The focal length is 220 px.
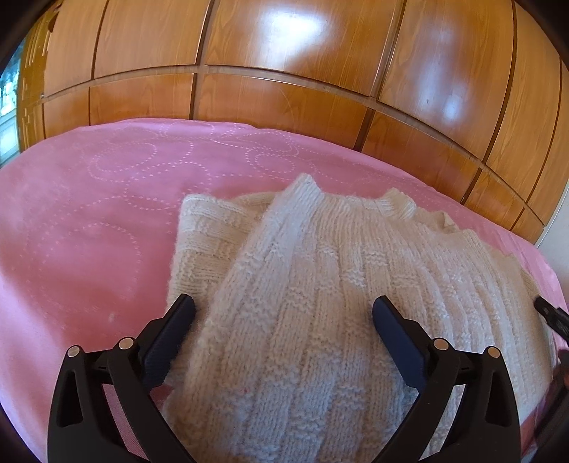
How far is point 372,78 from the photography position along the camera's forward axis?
36.3cm

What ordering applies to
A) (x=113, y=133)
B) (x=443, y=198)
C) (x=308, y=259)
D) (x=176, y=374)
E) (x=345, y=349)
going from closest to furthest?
(x=176, y=374) → (x=345, y=349) → (x=308, y=259) → (x=113, y=133) → (x=443, y=198)

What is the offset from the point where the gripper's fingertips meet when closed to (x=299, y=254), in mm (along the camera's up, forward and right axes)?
(23, 21, 10)

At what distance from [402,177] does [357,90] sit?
22.7cm

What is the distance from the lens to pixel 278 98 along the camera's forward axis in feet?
1.35

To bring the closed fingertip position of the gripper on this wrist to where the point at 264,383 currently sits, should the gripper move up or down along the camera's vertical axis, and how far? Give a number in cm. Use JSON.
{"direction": "down", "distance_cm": 3.2}

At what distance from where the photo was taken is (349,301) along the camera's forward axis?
0.421 ft

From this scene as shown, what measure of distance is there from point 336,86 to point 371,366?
49.4 centimetres

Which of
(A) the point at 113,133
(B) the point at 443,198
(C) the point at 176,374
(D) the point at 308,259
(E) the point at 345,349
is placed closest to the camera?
(C) the point at 176,374

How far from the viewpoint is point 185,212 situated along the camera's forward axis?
0.532ft

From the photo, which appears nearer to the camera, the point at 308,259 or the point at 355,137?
the point at 308,259

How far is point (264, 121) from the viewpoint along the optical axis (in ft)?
1.47

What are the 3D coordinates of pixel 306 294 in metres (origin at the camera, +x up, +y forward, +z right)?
(-0.033, 0.128, 0.012)

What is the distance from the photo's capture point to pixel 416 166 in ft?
1.57

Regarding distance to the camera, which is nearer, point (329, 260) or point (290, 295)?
point (290, 295)

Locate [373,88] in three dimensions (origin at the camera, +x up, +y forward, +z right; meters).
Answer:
(0.331, 0.377, 0.195)

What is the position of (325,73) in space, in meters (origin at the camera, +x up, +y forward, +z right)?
(0.351, 0.369, 0.085)

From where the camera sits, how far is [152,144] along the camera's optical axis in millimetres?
294

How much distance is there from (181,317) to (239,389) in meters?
0.04

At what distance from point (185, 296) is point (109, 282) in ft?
0.24

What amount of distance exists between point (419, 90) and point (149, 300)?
0.60m

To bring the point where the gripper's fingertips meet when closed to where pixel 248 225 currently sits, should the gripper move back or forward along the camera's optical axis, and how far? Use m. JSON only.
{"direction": "forward", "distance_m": 0.045}

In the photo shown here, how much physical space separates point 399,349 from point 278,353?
0.06 m

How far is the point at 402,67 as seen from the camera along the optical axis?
1.086 feet

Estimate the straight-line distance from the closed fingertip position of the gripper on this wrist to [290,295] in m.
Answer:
0.008

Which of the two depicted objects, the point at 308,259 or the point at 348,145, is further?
the point at 348,145

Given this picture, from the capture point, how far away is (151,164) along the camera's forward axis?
9.60 inches
